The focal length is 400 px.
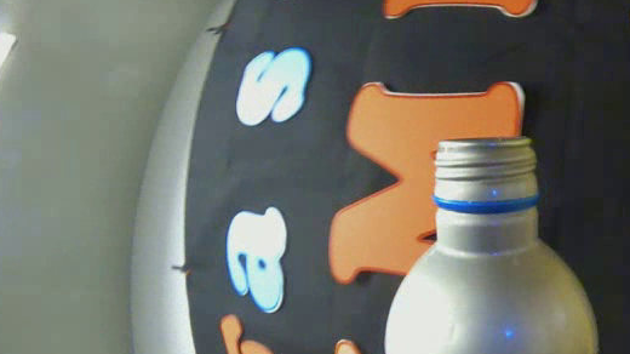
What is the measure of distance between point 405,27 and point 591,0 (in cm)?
32.7

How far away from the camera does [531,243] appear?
3.20 inches

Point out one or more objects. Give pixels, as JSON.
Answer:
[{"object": "silver water bottle", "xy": [490, 312]}]

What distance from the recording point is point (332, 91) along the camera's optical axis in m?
0.73

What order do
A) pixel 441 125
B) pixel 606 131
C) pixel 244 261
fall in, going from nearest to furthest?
1. pixel 606 131
2. pixel 441 125
3. pixel 244 261

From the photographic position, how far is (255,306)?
2.560 feet

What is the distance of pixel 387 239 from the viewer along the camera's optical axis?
0.56 meters

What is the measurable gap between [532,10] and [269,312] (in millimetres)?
782

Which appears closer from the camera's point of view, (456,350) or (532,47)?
(456,350)

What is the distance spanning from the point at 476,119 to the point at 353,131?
0.21 meters

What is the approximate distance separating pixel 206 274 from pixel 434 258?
3.034 feet

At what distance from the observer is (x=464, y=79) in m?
0.56

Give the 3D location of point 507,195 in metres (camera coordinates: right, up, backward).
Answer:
(0.042, -0.004, -0.078)

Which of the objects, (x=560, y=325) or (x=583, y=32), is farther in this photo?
(x=583, y=32)

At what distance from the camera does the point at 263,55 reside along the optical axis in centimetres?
92.4

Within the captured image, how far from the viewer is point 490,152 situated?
80 mm

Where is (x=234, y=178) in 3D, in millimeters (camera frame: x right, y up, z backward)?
(-187, 0, -877)

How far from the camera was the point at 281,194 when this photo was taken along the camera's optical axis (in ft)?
2.47
